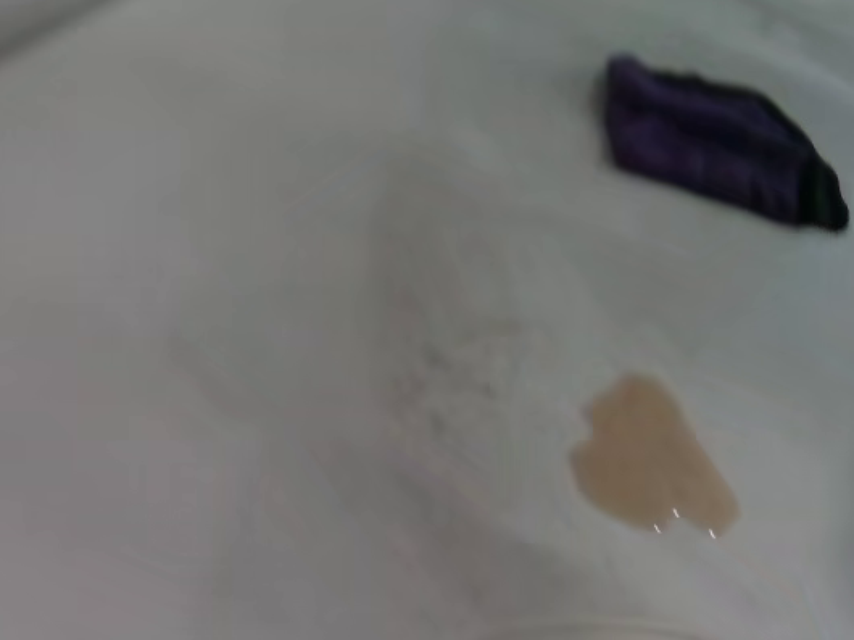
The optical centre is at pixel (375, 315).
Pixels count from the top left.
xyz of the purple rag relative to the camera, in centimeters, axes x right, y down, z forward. (16.9, -8.5, 48.4)
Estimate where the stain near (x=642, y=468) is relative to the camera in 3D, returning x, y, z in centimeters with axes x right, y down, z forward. (9.7, 5.6, 35.9)
